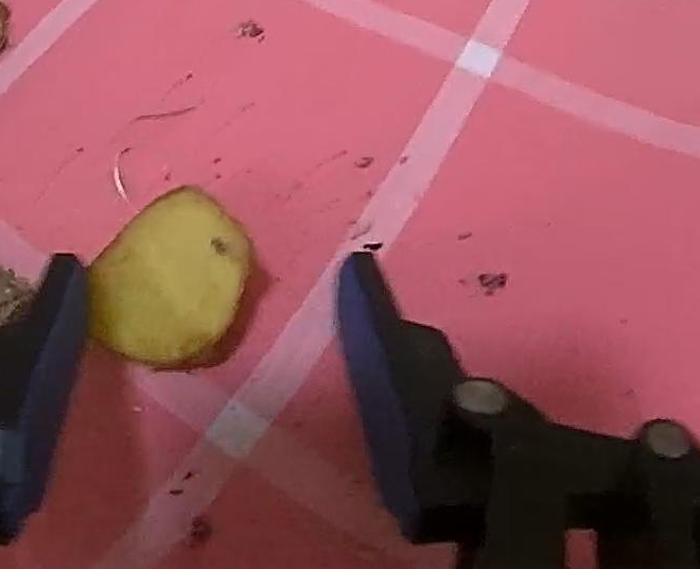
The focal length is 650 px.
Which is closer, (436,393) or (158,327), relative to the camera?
(436,393)

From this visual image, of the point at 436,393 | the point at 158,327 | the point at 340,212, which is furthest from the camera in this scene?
the point at 340,212

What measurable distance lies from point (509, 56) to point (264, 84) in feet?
0.201

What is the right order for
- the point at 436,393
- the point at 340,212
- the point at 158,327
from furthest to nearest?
the point at 340,212 → the point at 158,327 → the point at 436,393

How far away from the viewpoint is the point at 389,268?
0.431ft

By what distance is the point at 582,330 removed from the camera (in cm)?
12.3

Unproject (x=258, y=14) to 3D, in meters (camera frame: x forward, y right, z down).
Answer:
(0.157, -0.023, -0.069)

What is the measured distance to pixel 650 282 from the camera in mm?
125

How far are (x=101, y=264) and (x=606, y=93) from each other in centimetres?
12.1

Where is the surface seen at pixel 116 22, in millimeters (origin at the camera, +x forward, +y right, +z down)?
(154, -61, -68)

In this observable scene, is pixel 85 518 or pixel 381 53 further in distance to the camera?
pixel 381 53

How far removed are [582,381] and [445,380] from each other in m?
0.041

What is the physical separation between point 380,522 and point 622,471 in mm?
46

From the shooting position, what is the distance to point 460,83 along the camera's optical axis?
0.149m

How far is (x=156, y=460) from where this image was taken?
0.375 ft

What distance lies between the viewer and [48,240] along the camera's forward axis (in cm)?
13.0

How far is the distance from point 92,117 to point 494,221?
96 millimetres

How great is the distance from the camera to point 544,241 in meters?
0.132

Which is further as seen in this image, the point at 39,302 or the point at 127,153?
the point at 127,153

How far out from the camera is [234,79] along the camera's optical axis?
0.488 ft

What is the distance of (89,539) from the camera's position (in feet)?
0.350

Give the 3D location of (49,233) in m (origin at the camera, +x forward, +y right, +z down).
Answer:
(0.131, -0.065, -0.009)
